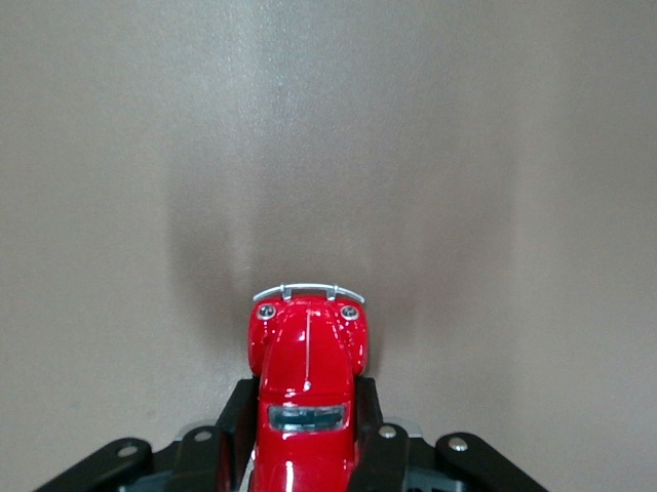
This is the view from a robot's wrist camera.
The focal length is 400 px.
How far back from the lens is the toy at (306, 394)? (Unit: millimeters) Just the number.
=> 127
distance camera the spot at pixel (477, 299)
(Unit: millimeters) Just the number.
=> 164
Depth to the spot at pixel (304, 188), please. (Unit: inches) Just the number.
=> 6.2
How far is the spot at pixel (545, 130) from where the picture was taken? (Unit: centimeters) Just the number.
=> 15.9
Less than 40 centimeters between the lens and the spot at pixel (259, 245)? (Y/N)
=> Y.
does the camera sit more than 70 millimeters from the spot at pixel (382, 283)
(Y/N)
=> Y.
